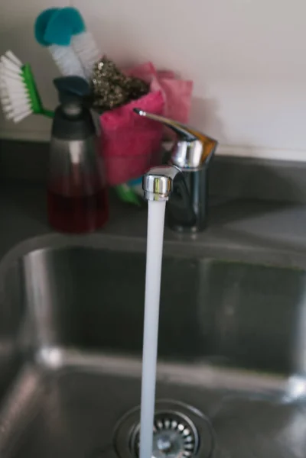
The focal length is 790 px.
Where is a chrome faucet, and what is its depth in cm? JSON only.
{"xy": [181, 177], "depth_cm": 90.7}
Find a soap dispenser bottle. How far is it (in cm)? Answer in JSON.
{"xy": [75, 163], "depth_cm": 96.5}
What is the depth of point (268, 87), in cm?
100.2
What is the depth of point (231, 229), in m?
1.014
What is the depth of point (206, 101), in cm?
102.4
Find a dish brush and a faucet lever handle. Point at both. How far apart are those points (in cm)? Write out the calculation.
Dish brush: pixel (67, 41), depth: about 94.0 cm
Faucet lever handle: pixel (186, 143), depth: about 93.2 cm
Offset in the image plane: about 18.6 cm
Depth offset = 94.0 - 93.2 = 0.8 cm
Total distance = sqrt(offset in the image plane^2 + depth offset^2) = sqrt(18.6^2 + 0.8^2) = 18.6 cm
